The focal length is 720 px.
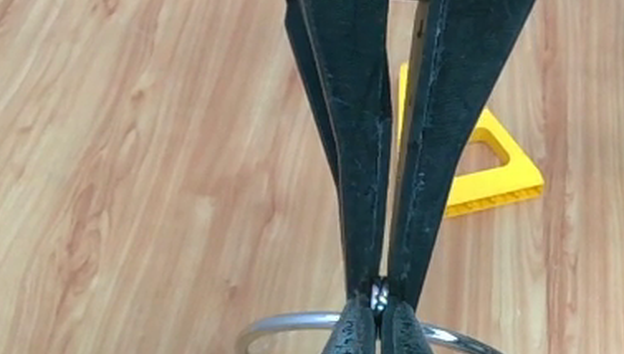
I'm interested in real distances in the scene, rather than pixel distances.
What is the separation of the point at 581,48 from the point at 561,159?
105 millimetres

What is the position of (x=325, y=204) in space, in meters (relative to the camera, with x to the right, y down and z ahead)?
(0.010, 0.019, 0.474)

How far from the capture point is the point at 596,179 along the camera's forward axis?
0.46 m

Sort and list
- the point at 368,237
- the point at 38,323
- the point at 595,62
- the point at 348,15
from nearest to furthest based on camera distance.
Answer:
the point at 348,15
the point at 368,237
the point at 38,323
the point at 595,62

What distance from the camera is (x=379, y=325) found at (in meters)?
0.13

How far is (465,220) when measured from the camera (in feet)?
1.49

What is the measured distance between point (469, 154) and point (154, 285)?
22.2 cm

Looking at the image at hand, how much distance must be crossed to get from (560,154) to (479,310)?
130mm

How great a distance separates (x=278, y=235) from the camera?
46.5cm

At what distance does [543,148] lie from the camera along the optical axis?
47.9 cm

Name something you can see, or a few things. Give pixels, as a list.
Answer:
- keyring (297, 320)

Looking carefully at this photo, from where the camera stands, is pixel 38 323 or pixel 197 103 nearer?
pixel 38 323

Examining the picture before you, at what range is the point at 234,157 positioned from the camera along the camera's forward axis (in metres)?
0.50

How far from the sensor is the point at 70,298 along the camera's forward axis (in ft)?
1.50

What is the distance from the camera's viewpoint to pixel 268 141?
510 millimetres

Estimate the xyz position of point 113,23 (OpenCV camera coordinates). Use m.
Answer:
(-0.155, -0.120, 0.595)

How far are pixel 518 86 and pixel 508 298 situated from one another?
0.17 meters

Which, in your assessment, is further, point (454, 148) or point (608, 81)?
point (608, 81)
